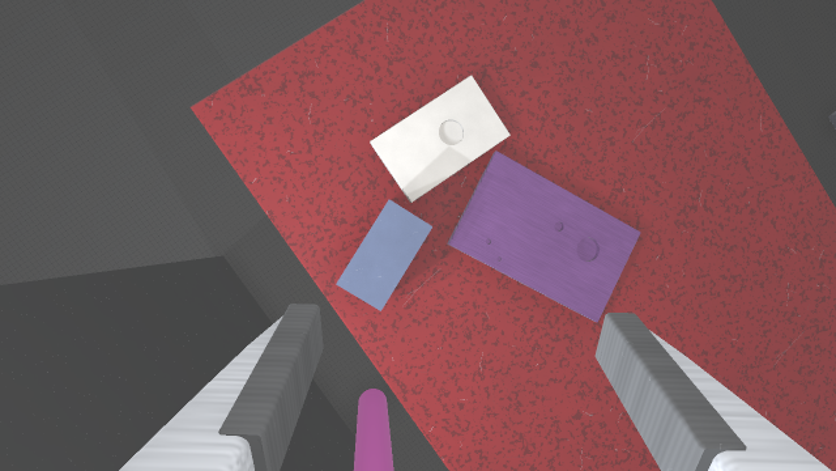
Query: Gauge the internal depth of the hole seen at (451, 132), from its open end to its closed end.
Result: 0.4 cm.
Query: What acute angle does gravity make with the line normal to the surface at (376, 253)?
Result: 0 degrees.
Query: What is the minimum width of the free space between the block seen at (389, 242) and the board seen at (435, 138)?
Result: 1.3 cm.
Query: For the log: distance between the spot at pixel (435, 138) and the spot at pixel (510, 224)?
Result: 11.2 cm.
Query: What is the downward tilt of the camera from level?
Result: 83 degrees.
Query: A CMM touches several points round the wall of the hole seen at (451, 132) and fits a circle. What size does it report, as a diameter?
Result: 2.5 cm.
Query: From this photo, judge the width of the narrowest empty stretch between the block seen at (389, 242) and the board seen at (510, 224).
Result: 2.7 cm.
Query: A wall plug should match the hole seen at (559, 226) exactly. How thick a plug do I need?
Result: 1.0 cm.
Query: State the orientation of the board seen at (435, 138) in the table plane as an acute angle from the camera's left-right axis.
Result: 35 degrees.
